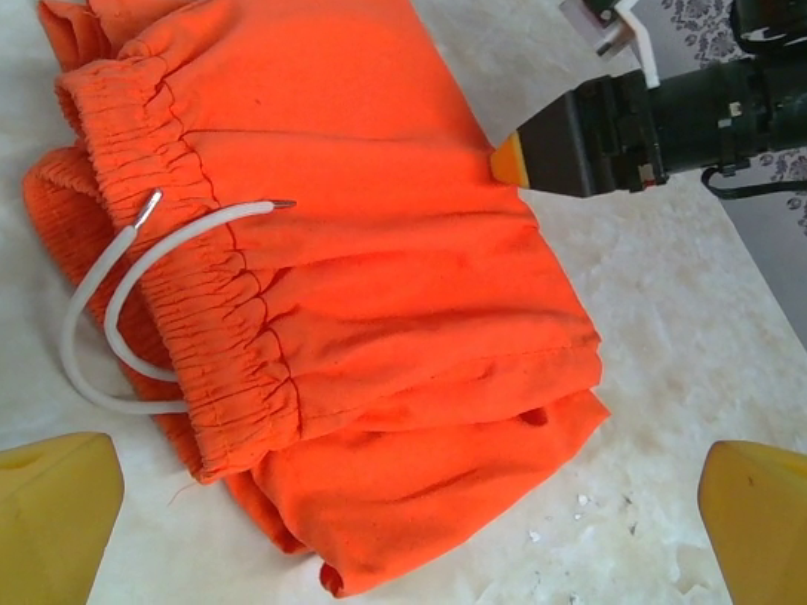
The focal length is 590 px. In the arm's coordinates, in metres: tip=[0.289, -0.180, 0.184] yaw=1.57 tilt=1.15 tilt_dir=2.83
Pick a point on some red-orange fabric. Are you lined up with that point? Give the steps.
Red-orange fabric: pixel (377, 344)
Spot straight below the gripper: (146, 564)
Offset right in the picture: about 0.067 m
Offset up in the picture: about 0.088 m
Picture right, in the arm's axes = (cos(yaw), sin(yaw)) = (cos(1.57), sin(1.57)) = (0.001, 1.000)
Picture up, in the arm's axes = (-sin(yaw), cos(yaw)) = (-1.000, 0.001)
Move = offset right * picture right + offset up * picture up = 0.067 * (0.001, 1.000) + 0.088 * (-1.000, 0.001) = (-0.088, 0.067) m
New position = tip + move = (0.289, -0.180) + (-0.088, 0.067) = (0.201, -0.113) m
Length of the move = sqrt((-0.088)^2 + 0.067^2) = 0.111 m
Lined up (within 0.02 m)? 0.111 >= 0.02, so no
